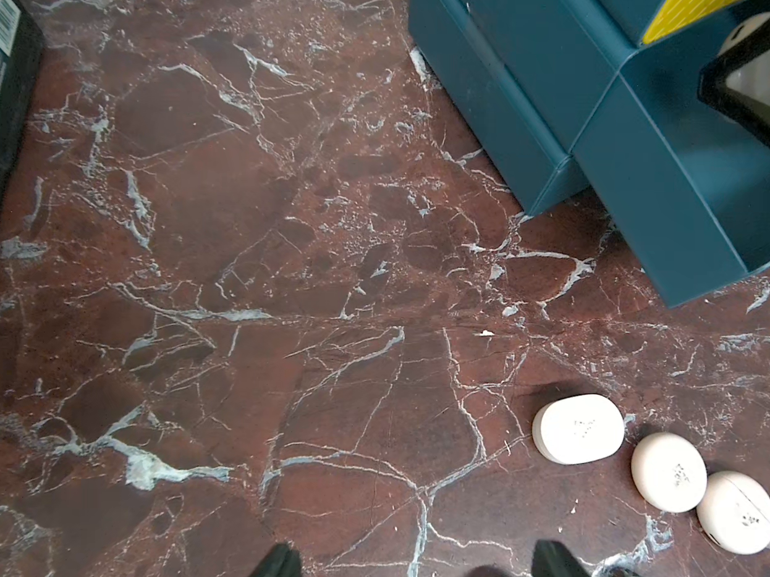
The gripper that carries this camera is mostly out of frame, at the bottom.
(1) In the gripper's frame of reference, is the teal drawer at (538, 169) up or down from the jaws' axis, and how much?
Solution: 4.6 cm up
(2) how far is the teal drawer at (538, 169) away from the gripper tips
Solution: 27.2 cm
